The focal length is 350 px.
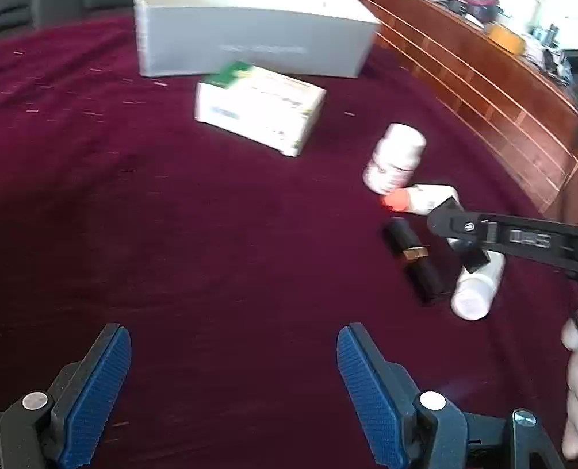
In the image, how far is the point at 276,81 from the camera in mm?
318

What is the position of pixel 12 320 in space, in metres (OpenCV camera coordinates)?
(-0.165, 0.053, 0.160)

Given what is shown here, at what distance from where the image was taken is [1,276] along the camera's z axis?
17.4 centimetres

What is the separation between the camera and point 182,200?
25.1 centimetres

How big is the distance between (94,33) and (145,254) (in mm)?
409

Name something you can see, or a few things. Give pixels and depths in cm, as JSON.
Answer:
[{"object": "maroon cloth", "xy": [115, 223], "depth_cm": 22.4}, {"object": "black lipstick", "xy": [413, 253], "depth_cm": 25.6}, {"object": "green-and-white carton", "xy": [260, 106], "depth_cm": 29.1}, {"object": "open grey box", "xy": [252, 22], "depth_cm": 33.1}]

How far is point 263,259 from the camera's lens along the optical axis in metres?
0.236

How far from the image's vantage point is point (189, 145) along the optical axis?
291mm

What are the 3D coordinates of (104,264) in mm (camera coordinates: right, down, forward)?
(-117, 19, 203)

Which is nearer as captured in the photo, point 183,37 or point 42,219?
point 42,219

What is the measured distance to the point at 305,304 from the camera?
22.2 cm

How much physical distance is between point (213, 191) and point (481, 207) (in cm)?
28.0

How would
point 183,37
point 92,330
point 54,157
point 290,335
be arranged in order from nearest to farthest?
point 92,330 → point 290,335 → point 54,157 → point 183,37

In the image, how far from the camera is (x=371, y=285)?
24.4cm

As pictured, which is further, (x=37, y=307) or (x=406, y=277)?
(x=406, y=277)

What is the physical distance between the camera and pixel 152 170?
0.263m

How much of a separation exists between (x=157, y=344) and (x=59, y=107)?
0.898 feet

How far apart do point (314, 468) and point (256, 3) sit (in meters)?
0.565
